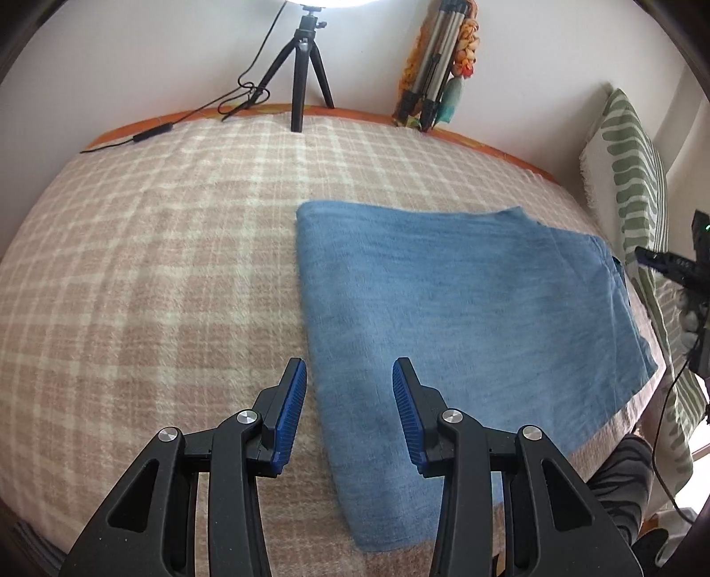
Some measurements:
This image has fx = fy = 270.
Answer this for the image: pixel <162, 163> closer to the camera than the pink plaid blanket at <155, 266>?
no
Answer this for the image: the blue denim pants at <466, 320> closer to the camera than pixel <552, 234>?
yes
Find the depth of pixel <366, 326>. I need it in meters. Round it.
0.17 m, roughly.
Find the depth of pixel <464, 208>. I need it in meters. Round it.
0.30 m from the camera.
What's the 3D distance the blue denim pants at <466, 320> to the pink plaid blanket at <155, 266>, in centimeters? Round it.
Close to 24 cm.
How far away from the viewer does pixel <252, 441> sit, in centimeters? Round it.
7 cm from the camera.
